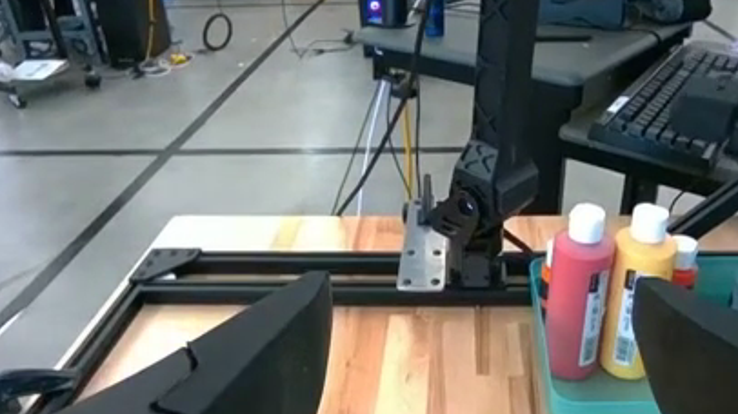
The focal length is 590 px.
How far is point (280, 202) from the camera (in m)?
2.467
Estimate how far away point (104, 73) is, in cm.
396.3
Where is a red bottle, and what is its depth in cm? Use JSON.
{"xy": [584, 247], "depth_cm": 47.0}
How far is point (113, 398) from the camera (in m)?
0.062
